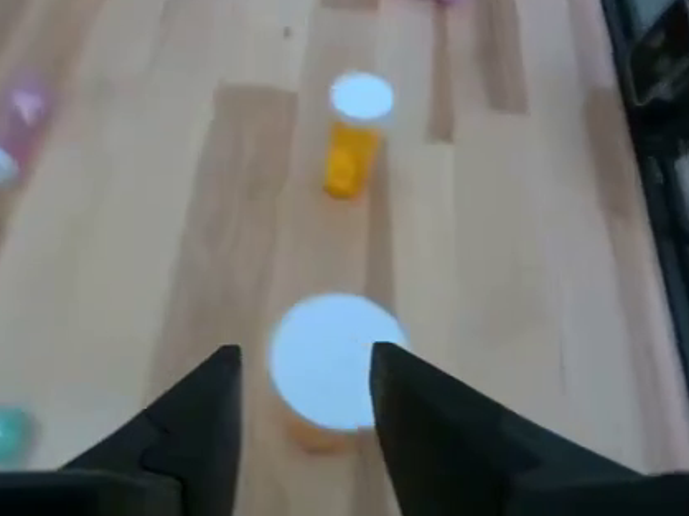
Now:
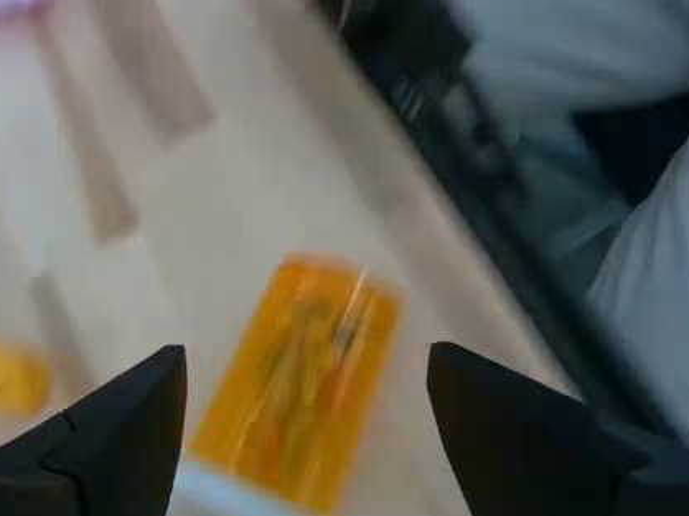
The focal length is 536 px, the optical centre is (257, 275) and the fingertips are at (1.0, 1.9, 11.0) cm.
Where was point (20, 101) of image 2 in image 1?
[410, 42]
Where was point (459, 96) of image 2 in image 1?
out of view
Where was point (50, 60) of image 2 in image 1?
[438, 32]
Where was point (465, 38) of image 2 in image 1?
out of view
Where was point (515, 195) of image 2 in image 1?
out of view
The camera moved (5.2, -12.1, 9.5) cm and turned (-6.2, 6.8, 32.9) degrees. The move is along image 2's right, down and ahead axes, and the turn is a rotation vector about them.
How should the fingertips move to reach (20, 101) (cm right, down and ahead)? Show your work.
Match in image 1: (410, 42)
Lens distortion: small
Without the rotation = (410, 42) rotated by (6.2, -6.8, -32.9) degrees = (180, -56)
Disparity in x = 180 - 20 = 160 px
Pixels from centre = 180 - 257 = -77 px
Depth = (focal length · move right - pixels from centre · move ahead) / disparity = (536 · 5.2 - (-77) · 9.5) / 160 = (2787.2 - (-731.5)) / 160 = 3518.7 / 160 = 22.0 cm
Right of the camera = (x - centre x) · depth / focal length = (20 - 257) · 22.0 / 536 = -9.7 cm
Down from the camera = (y - centre y) · depth / focal length = (101 - 275) · 22.0 / 536 = -7.1 cm
Offset = (right, down, depth) - fingertips = (-9.7, -7.1, 22.0) - (1.0, 1.9, 11.0) = (-10.7, -9.0, 11.0) cm
If I closed now, would that point be between the fingertips? no
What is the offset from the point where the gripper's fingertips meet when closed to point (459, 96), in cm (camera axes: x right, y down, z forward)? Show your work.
Match in image 1: out of view, so can't triangulate
Estimated depth ≈ 17.8 cm
Right of the camera = (x - centre x) · depth / focal length = (459 - 257) · 17.8 / 536 = 6.7 cm
Down from the camera = (y - centre y) · depth / focal length = (96 - 275) · 17.8 / 536 = -5.9 cm
Offset = (right, down, depth) - fingertips = (6.7, -5.9, 17.8) - (1.0, 1.9, 11.0) = (5.7, -7.8, 6.8) cm
If I closed now, would that point be between the fingertips? no
